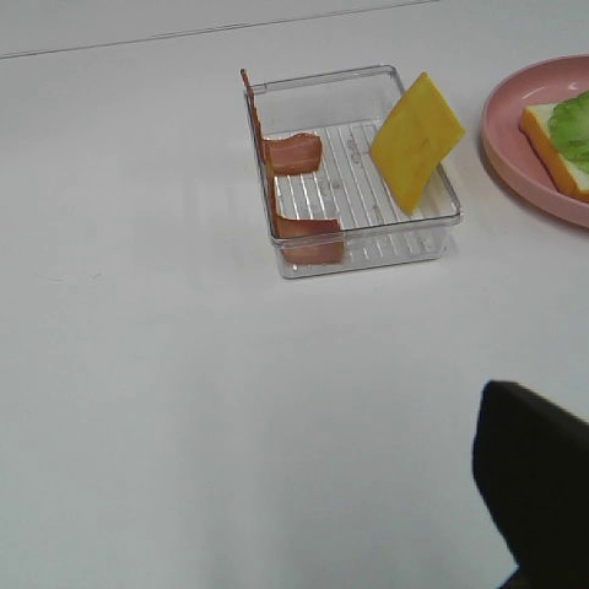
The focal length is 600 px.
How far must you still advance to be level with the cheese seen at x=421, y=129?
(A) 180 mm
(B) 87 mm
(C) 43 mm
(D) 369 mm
(D) 369 mm
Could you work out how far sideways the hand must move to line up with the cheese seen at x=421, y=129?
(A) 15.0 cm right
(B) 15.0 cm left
(A) 15.0 cm right
